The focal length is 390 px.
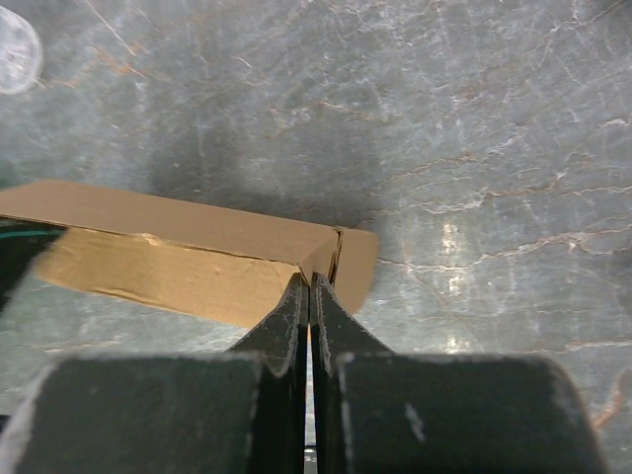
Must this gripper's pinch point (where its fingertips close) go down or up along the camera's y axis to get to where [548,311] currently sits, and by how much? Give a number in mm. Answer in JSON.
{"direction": "down", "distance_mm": 30}

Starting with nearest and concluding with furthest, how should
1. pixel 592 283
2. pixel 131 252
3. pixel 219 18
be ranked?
pixel 131 252 → pixel 592 283 → pixel 219 18

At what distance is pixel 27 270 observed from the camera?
0.667 feet

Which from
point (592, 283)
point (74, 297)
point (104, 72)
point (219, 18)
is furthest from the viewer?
point (74, 297)

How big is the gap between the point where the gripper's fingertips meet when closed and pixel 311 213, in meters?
0.135

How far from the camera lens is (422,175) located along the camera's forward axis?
26.1 cm

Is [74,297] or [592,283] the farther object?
[74,297]

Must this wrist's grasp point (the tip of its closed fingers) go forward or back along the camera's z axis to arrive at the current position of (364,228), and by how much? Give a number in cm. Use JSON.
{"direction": "forward", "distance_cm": 12.2}

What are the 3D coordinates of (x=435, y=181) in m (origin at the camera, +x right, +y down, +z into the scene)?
(0.082, -0.038, 0.260)

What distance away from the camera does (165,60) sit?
0.293 metres

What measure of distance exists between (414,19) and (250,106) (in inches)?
4.98

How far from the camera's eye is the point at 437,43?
25.2 cm

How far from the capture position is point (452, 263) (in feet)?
0.858

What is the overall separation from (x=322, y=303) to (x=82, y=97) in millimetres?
306

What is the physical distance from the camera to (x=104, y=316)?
1.060 ft

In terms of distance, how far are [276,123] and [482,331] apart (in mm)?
204

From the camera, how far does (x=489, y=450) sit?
0.029m

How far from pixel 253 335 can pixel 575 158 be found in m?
0.245

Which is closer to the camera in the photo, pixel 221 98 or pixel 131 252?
pixel 131 252

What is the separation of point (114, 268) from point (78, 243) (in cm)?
2.3

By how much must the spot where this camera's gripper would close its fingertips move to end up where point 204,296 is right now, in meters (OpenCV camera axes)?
(-0.052, 0.011, 0.043)

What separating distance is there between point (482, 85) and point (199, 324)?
267mm

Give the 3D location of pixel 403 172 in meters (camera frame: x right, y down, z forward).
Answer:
(0.061, -0.045, 0.264)

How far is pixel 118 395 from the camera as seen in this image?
32mm

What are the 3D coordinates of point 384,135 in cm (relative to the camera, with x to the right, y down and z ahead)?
(4.8, -7.0, 26.4)

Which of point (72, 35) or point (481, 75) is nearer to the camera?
point (481, 75)

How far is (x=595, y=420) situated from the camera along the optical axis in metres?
0.251
